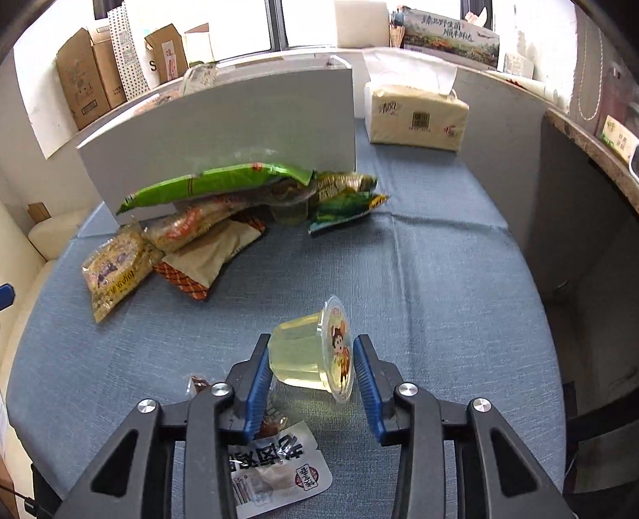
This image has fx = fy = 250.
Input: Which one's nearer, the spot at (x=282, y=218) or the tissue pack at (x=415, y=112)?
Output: The spot at (x=282, y=218) is closest.
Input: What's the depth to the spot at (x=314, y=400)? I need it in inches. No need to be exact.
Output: 5 inches, roughly.
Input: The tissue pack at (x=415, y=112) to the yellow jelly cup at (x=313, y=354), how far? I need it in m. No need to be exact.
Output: It comes to 0.31 metres.
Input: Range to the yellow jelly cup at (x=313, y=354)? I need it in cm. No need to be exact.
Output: Depth: 9 centimetres.
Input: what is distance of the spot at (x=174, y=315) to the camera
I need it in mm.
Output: I'd say 157 millimetres.
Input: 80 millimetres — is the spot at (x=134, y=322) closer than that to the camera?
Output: No
